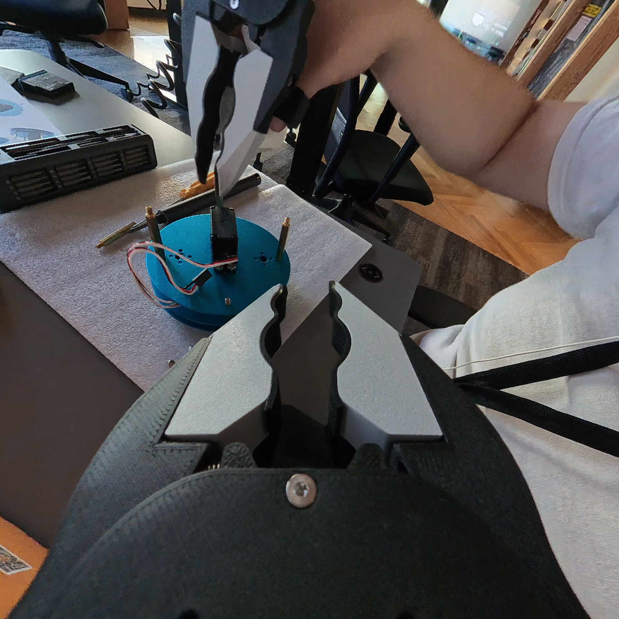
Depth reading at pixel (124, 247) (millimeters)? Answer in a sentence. The z-distance from the camera to pixel (124, 247) is 259 mm.
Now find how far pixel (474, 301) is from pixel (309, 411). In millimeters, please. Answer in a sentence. In the real scene, pixel (309, 411) and pixel (474, 301) are separated by 1638 mm, point to point.
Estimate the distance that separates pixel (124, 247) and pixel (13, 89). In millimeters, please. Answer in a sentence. Measured in 3D, the distance from pixel (124, 247) to pixel (13, 89) is 330 mm.
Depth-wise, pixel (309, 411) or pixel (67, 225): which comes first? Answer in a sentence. In the depth comparison of pixel (309, 411) and pixel (67, 225), the closer one is pixel (309, 411).
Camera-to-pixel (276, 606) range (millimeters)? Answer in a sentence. Along the camera's viewing axis, pixel (276, 606) is 38 mm out.
